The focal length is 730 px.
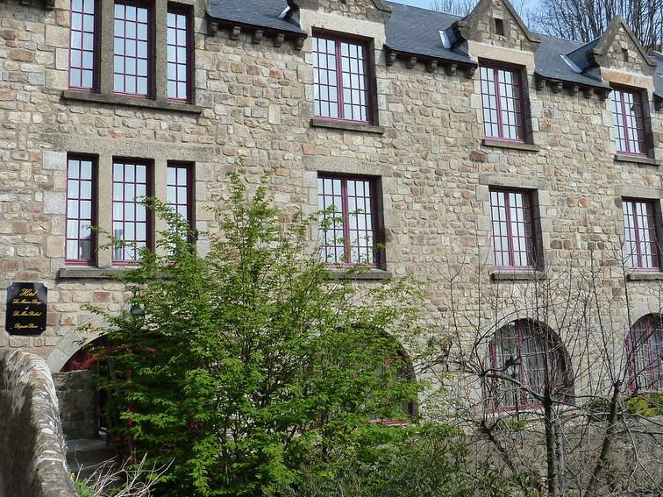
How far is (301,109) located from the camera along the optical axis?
12.0 meters

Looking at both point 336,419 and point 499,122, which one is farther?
point 499,122

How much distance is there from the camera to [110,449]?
22.6ft

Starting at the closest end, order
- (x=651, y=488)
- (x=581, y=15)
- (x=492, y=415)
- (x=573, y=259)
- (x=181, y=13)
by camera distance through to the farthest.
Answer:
(x=651, y=488) < (x=492, y=415) < (x=181, y=13) < (x=573, y=259) < (x=581, y=15)

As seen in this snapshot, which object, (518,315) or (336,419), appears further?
(518,315)

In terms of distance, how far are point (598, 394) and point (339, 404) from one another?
9.71 ft

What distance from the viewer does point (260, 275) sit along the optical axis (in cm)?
827

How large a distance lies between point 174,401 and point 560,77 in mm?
10738

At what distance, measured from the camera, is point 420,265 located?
12385 millimetres

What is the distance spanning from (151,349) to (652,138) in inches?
488

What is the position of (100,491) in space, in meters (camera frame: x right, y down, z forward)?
(-1.80, 1.89, 5.89)

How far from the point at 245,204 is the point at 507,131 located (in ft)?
18.8

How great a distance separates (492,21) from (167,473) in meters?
10.8

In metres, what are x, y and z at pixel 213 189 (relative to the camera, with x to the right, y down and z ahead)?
(-1.78, -0.90, 11.11)

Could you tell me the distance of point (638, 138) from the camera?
1544 cm

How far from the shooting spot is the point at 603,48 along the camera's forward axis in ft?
49.6

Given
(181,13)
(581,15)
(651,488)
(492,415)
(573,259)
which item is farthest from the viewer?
(581,15)

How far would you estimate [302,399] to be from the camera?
6936 mm

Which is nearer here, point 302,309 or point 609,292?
point 302,309

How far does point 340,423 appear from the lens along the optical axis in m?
6.99

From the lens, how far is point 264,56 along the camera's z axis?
11869 mm

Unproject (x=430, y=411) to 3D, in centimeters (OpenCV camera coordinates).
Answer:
(109, 180, 807)

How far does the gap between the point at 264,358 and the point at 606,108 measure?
10825 millimetres
